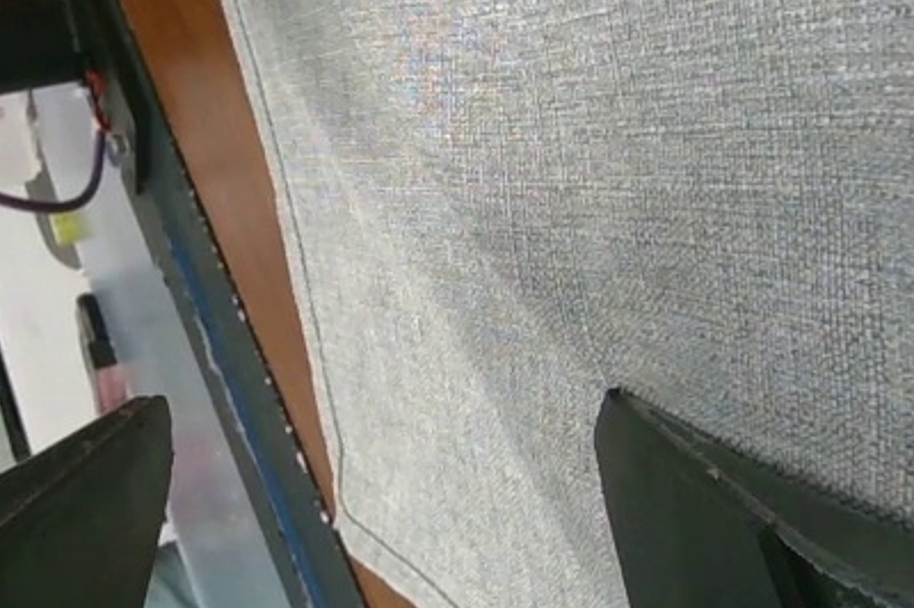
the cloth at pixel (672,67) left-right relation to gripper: right
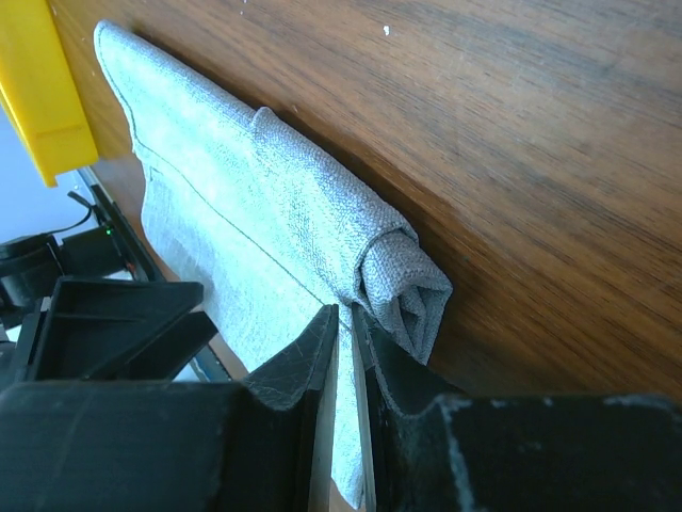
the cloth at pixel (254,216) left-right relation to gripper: left
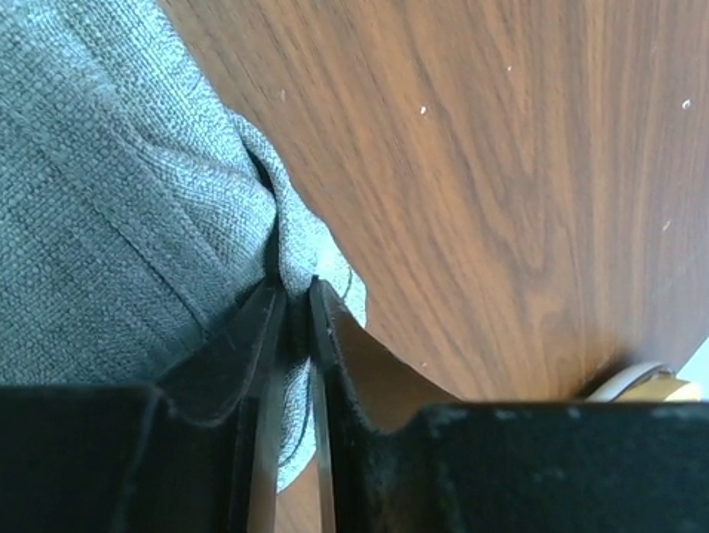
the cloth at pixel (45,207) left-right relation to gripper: left
